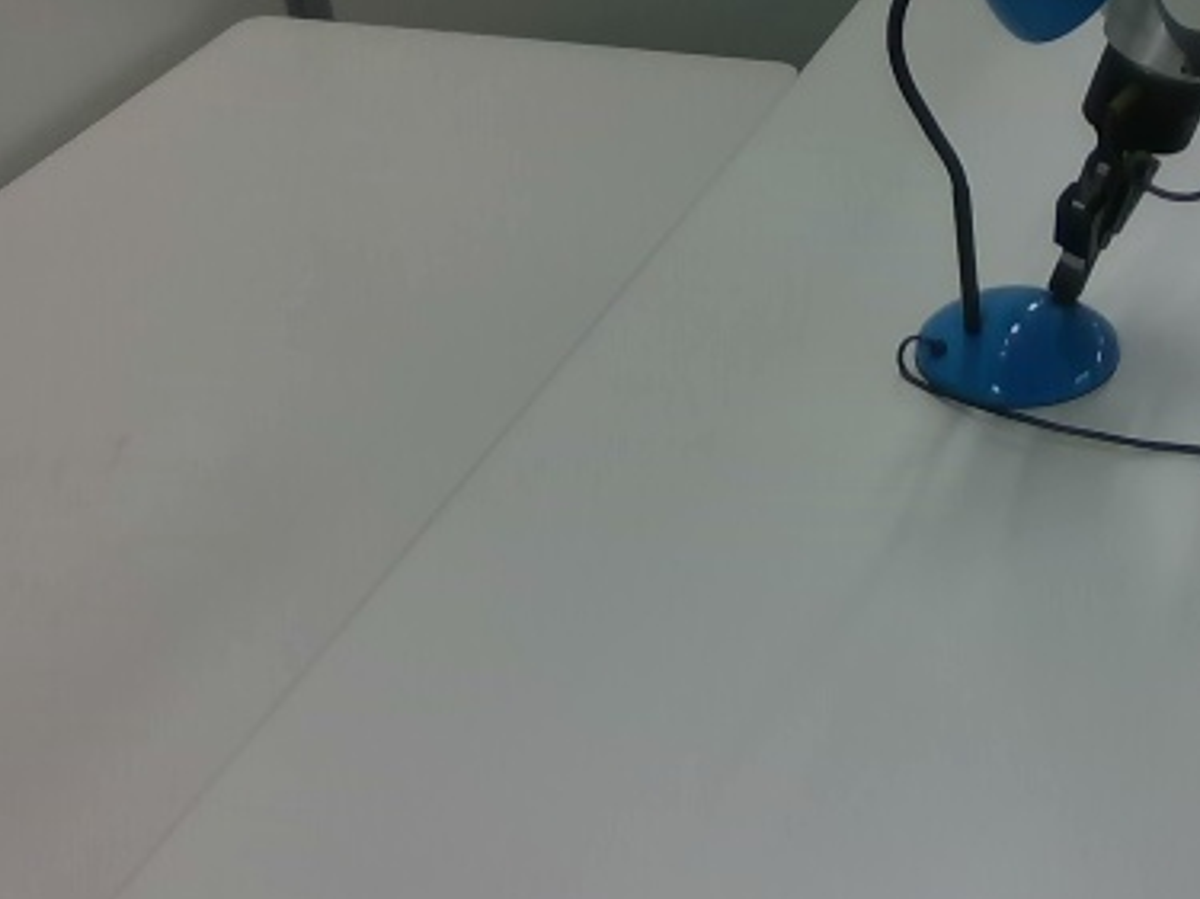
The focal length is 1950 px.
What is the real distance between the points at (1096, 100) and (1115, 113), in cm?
1.8
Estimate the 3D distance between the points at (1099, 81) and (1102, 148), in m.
0.042
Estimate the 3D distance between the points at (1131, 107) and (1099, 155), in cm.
3.9
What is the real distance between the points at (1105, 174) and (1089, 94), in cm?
5.2
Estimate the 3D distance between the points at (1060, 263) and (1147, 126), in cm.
12.6
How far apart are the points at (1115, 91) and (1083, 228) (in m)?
0.090
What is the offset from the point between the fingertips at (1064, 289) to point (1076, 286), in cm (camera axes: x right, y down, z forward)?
0.7, -0.1, -1.3
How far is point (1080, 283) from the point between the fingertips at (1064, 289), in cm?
1.8
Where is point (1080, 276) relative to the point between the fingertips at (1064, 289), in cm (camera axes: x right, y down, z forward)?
0.8, -0.7, -1.7
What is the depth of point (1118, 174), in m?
1.252
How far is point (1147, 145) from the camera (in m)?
1.238
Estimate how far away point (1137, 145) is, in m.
1.239
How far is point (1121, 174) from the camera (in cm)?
125.9
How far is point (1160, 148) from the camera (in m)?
1.240
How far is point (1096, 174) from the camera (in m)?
1.253
